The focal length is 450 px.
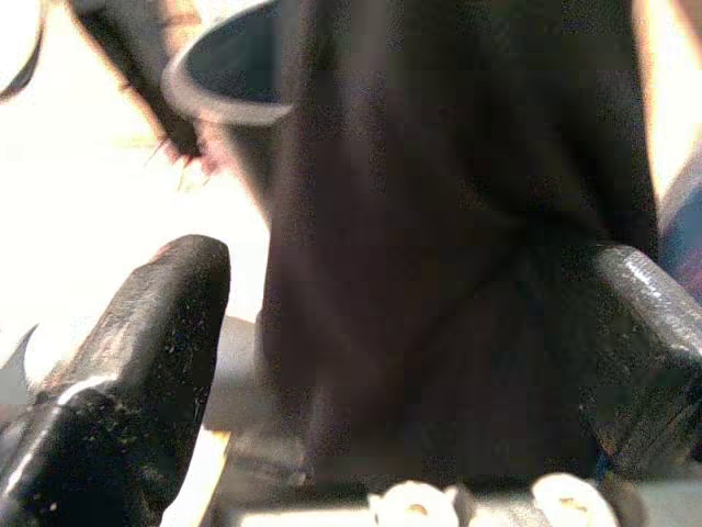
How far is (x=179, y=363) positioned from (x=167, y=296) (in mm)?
10

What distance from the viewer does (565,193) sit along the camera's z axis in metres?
0.085

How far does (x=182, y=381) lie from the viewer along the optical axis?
0.220ft

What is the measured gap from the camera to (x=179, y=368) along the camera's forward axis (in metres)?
0.066

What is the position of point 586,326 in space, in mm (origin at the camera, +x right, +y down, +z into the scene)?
(43, 12, 81)

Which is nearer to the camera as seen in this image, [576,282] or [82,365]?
[82,365]

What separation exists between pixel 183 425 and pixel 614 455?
7.1cm

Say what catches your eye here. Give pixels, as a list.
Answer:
- dark garment (440, 273)

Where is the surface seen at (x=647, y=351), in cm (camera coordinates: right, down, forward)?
(4.3, 1.3, 6.4)

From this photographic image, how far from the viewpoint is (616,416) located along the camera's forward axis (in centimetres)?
7.2

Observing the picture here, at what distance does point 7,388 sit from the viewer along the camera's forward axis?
0.292 m

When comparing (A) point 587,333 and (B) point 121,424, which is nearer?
(B) point 121,424

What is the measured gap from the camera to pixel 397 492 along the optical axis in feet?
0.199

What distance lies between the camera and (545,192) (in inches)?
3.34

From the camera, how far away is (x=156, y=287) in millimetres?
68

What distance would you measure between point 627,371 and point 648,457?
0.047ft
